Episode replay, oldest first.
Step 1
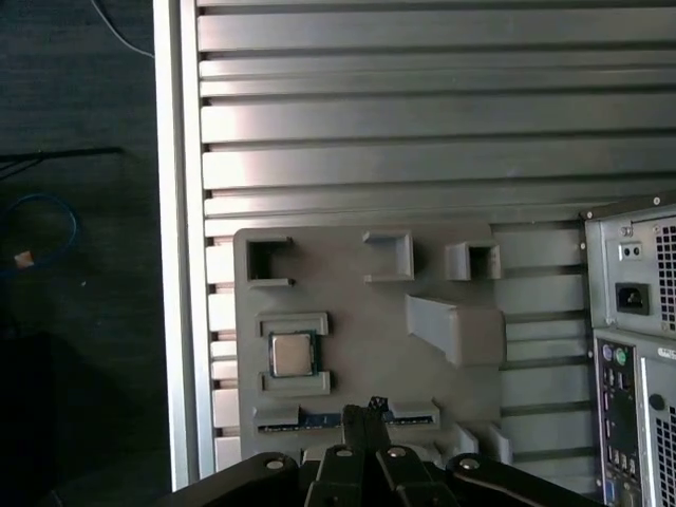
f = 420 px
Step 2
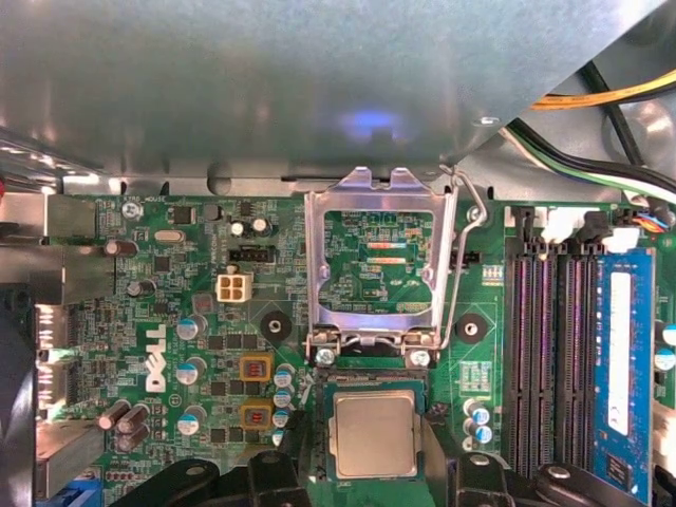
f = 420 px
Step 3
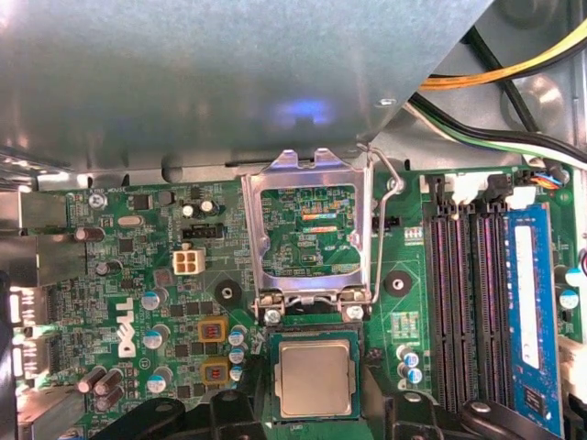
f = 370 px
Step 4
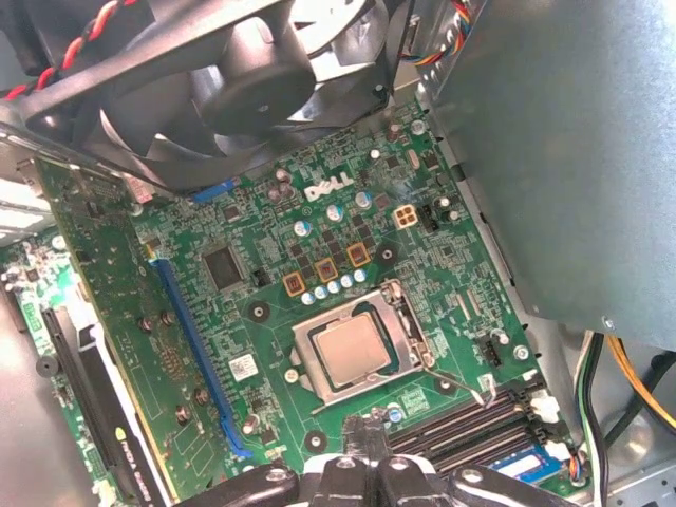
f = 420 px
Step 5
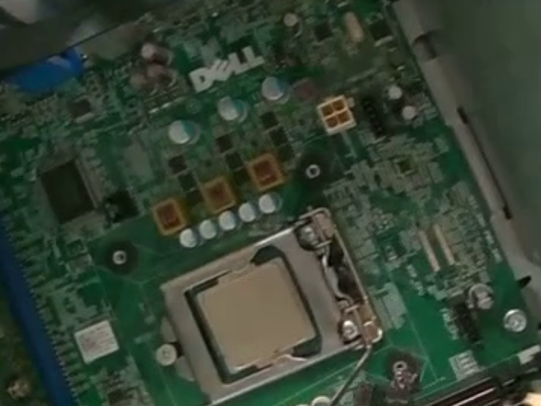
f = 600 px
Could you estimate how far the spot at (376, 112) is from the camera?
Close to 8.1 inches.
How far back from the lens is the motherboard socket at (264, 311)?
It's about 8.3 inches away.
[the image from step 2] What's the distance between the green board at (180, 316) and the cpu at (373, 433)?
That's roughly 3.4 inches.
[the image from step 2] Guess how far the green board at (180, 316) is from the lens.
Maybe 6.4 inches.
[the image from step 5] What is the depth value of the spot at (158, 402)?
Estimated at 8.8 inches.
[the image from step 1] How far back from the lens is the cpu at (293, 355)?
That's 13.1 inches.
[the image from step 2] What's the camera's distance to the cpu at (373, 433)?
Estimated at 6.0 inches.
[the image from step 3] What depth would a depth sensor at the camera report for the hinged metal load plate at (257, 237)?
Roughly 5.6 inches from the viewpoint.
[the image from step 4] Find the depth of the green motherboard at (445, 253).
Its depth is about 8.8 inches.
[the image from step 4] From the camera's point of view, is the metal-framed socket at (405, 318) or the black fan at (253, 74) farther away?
The more distant is the metal-framed socket.
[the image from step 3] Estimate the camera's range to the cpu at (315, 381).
Somewhere near 6.0 inches.
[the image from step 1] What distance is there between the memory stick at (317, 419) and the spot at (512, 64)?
Looks like 13.7 inches.
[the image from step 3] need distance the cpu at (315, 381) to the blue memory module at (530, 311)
3.5 inches or so.
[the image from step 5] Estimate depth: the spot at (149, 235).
About 8.7 inches.
